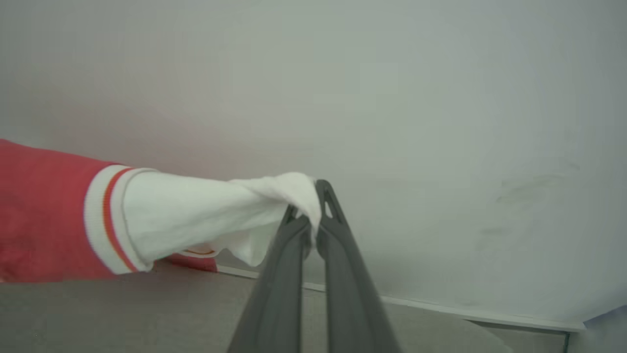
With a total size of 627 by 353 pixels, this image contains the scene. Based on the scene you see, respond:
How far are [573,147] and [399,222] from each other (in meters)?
0.224

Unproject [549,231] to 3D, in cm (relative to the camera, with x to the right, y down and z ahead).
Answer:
(36.7, 9.0, 35.3)

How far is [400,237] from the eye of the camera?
1.235 feet

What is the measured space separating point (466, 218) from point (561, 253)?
217 mm

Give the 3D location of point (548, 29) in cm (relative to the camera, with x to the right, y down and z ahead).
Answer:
(20.8, -12.7, 19.8)

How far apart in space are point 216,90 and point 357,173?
0.188 meters

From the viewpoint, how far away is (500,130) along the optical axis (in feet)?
0.848

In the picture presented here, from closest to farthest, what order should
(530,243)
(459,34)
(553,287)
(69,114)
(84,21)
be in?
(459,34) → (84,21) → (69,114) → (530,243) → (553,287)

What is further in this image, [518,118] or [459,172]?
[459,172]

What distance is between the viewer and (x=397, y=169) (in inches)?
11.72

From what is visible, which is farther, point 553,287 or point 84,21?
point 553,287

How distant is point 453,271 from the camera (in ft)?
1.405

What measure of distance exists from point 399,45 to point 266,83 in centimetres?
13.1

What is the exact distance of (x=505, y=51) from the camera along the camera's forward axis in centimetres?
21.1

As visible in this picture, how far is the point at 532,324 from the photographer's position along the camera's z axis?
1.796ft

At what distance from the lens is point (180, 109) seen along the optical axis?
263mm

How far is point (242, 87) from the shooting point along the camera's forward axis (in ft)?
0.803

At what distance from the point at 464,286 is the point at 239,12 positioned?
57.2 cm

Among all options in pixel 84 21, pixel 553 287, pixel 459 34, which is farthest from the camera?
pixel 553 287

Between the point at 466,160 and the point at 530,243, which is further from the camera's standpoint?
the point at 530,243

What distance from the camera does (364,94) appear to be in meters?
0.243

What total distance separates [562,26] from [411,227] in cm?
27.7

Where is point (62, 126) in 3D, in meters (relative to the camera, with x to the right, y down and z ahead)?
(-0.312, -0.058, 0.284)
